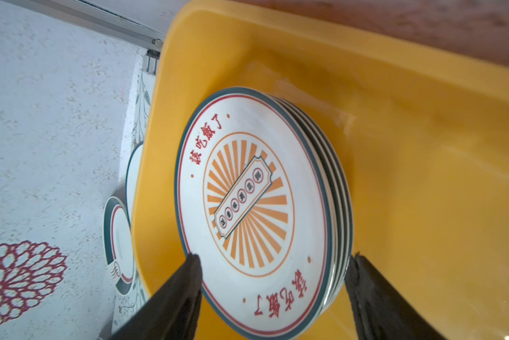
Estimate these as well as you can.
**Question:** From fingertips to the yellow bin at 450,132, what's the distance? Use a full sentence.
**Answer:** The yellow bin lies roughly 11.3 centimeters from the fingertips.

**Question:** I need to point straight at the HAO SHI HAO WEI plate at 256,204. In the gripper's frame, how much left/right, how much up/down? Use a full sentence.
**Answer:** The alignment correction needed for the HAO SHI HAO WEI plate at 256,204 in the gripper's own frame is 1.6 centimeters to the left and 2.2 centimeters down.

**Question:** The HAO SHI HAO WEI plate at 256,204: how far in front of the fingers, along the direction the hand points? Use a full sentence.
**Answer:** In the pointing direction, the distance still to close between the jaws and the HAO SHI HAO WEI plate at 256,204 is 6.7 centimeters.

